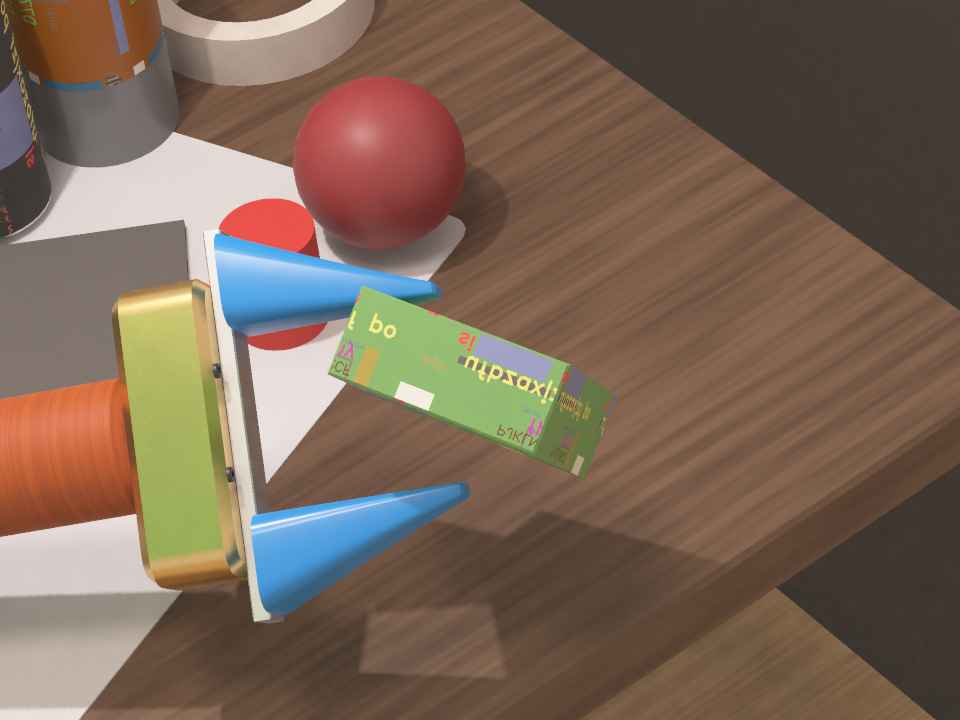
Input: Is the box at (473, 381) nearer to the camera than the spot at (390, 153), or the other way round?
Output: the box at (473, 381)
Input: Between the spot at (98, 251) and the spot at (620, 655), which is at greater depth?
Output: the spot at (98, 251)
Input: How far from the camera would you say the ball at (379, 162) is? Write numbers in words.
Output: one hundred thirteen centimetres
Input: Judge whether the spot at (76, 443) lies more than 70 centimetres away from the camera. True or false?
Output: true
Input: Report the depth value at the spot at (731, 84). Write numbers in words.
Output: one hundred fifty-nine centimetres
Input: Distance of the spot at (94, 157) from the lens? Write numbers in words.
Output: one hundred twenty-three centimetres
